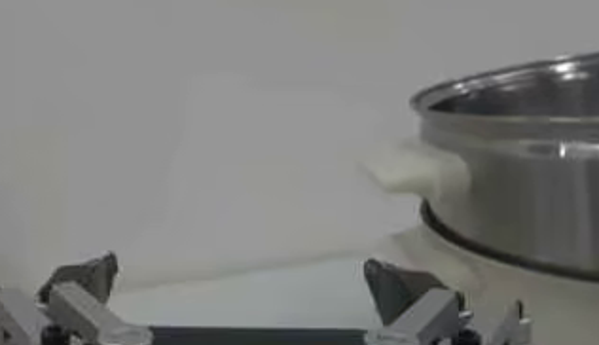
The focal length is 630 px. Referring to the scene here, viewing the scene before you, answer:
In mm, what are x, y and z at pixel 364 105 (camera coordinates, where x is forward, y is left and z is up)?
(722, -72, 78)

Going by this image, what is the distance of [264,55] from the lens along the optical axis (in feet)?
2.29

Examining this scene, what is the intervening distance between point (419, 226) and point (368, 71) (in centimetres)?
33.1

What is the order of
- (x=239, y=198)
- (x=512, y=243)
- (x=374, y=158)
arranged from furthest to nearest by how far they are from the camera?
(x=239, y=198) > (x=374, y=158) > (x=512, y=243)

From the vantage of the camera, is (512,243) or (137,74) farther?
(137,74)

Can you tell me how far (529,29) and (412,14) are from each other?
13.2 centimetres

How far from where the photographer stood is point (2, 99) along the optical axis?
26.70 inches

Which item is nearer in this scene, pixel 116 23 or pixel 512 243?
pixel 512 243

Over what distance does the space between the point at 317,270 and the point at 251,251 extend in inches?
3.16

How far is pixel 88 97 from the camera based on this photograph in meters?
0.69

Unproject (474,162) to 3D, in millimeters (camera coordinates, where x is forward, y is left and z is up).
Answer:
(332, -88, 6)

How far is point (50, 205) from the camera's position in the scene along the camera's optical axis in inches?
28.08

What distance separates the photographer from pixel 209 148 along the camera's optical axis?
71.6 centimetres

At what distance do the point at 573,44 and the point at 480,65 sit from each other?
10.4cm

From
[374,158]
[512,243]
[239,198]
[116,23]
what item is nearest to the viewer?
[512,243]

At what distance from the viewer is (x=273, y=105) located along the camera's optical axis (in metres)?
0.71

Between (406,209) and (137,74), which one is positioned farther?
(406,209)

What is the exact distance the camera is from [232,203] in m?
0.73

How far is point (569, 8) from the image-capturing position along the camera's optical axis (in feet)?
2.36

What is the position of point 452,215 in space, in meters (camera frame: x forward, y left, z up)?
(0.363, -0.083, -0.023)

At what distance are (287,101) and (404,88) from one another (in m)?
0.13

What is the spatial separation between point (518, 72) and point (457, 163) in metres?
0.18

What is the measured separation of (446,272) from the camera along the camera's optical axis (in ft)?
1.19
